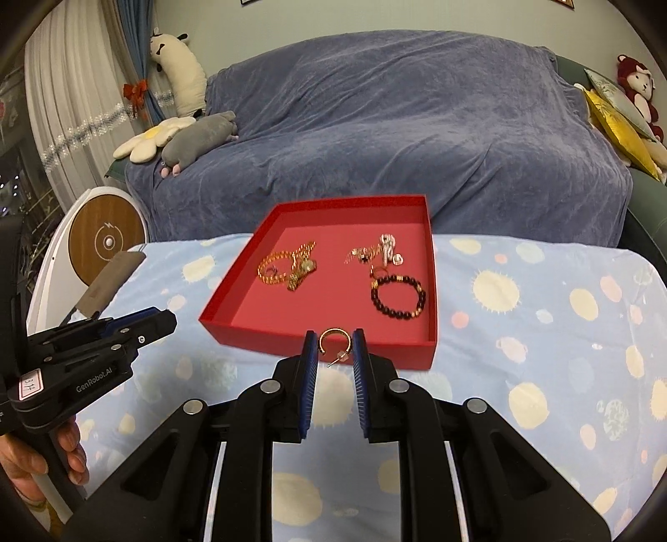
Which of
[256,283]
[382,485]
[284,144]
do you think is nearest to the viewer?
[382,485]

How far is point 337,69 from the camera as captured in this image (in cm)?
89.5

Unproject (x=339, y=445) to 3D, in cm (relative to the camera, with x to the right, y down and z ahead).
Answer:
(0.5, 14.8, 18.1)

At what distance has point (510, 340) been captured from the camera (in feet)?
0.694

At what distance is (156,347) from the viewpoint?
0.285 meters

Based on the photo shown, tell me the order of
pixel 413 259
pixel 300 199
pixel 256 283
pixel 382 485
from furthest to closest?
pixel 300 199, pixel 256 283, pixel 413 259, pixel 382 485

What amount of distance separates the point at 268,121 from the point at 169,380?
122.1 centimetres

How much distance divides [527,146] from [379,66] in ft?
2.336

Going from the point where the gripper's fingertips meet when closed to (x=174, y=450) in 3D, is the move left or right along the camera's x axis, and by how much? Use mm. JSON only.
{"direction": "left", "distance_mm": 46}

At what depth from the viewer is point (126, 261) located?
1.527 ft

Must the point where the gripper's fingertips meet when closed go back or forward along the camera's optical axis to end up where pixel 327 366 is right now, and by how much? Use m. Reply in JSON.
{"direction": "forward", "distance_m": 0.108}

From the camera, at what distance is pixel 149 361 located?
26.9 cm

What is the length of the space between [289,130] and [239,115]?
43.8cm

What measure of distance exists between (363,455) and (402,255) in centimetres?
24.3

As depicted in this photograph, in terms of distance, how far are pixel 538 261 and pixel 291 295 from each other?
34.6 centimetres

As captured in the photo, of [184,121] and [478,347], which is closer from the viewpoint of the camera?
[478,347]

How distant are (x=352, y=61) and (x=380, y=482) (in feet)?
4.342

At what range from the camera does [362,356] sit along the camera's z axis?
0.099 meters

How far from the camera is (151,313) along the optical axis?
0.518 ft

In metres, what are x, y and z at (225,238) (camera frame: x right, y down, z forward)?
(-0.199, -0.059, 0.441)

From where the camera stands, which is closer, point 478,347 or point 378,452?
point 378,452

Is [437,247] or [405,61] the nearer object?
[437,247]

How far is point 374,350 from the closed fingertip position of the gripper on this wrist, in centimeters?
8.4

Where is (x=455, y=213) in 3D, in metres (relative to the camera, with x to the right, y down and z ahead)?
(0.365, -0.172, 0.693)

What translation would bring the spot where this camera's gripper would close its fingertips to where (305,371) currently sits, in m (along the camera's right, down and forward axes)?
(-0.011, 0.001, -0.039)

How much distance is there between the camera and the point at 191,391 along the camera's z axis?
0.234 meters

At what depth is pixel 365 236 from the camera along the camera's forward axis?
37.7 cm
